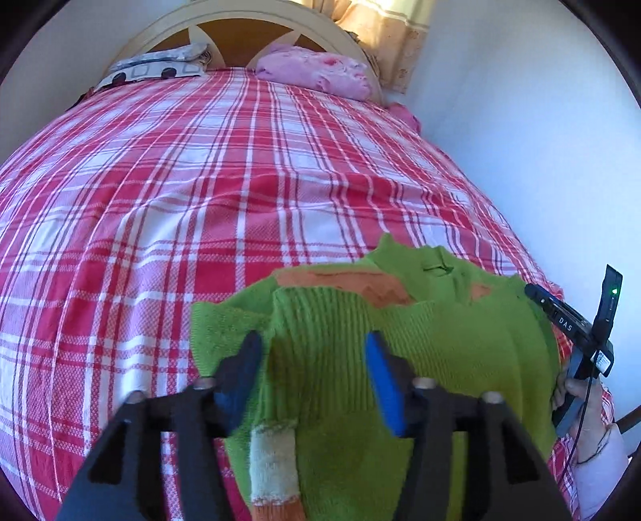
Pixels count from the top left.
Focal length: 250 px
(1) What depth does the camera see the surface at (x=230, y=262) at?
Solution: 186 mm
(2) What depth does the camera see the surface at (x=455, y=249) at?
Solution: 302 mm
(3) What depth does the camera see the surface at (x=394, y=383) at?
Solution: 75 mm
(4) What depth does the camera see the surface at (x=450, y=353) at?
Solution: 130 mm
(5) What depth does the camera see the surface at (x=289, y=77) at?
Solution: 823 mm
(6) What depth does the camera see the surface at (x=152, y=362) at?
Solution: 121 mm
